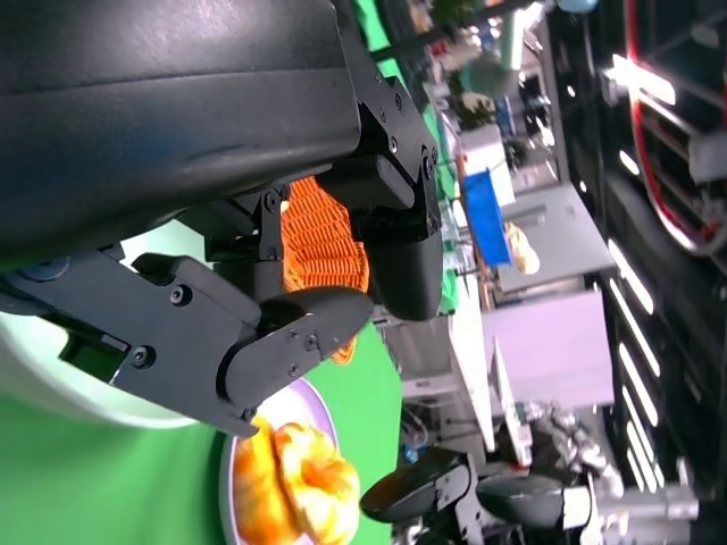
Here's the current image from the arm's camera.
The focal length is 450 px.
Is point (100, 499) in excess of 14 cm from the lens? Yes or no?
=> Yes.
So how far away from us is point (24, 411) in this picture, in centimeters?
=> Close to 24 cm.
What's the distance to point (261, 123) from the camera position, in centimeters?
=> 7 cm.
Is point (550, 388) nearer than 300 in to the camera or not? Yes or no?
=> Yes.
